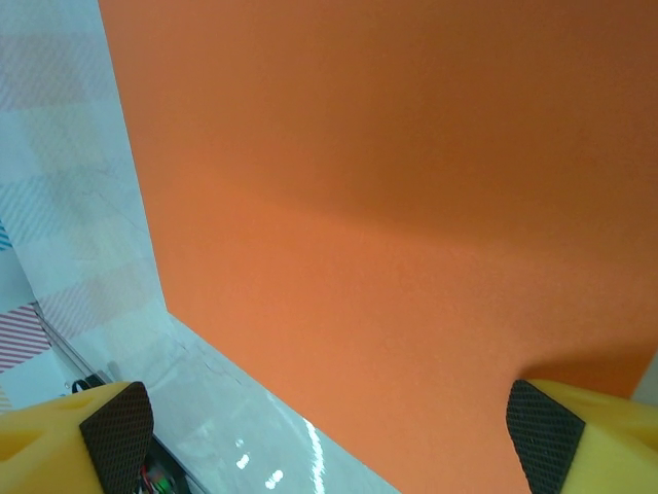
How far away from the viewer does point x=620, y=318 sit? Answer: 7.2 centimeters
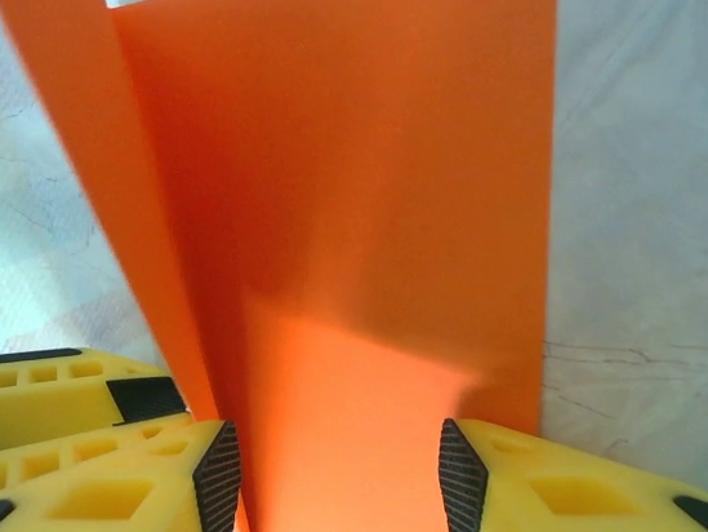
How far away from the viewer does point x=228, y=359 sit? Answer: 13.0 centimeters
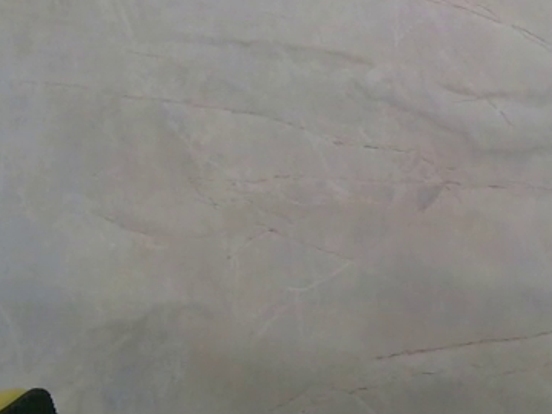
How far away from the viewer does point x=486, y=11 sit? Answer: 21.9 centimeters
